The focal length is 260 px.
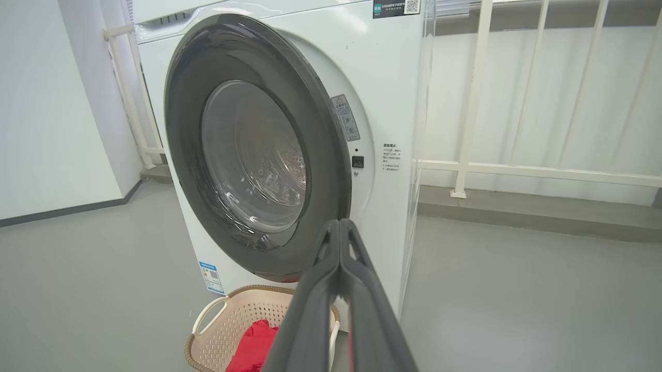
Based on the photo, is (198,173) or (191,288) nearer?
(198,173)

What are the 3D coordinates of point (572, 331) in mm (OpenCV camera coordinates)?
(648, 340, 651)

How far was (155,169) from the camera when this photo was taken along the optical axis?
2.070 metres

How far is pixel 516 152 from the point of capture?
3.988 feet

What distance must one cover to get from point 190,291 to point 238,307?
33.6 cm

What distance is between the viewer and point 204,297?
0.846 m

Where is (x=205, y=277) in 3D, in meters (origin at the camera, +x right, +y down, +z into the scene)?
(-0.400, 0.228, 0.809)

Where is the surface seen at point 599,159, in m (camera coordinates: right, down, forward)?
(1.222, -0.211, 1.102)

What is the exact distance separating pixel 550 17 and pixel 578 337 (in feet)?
3.959

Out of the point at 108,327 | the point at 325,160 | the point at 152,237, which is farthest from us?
the point at 152,237

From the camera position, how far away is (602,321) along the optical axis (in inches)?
26.42

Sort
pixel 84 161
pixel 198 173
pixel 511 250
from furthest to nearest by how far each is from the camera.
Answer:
1. pixel 84 161
2. pixel 511 250
3. pixel 198 173

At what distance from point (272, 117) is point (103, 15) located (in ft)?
7.278

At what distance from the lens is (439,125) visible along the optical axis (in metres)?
1.323

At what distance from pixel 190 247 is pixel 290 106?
3.324 feet

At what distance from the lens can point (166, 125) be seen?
569 millimetres

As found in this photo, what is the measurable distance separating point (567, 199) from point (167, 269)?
188.5 cm

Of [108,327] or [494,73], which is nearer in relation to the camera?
[108,327]

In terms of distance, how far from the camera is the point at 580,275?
845mm

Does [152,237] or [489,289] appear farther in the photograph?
[152,237]

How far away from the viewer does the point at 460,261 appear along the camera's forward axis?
0.956 meters

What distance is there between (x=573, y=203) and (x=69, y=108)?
2.860 meters

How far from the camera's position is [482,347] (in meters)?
0.631
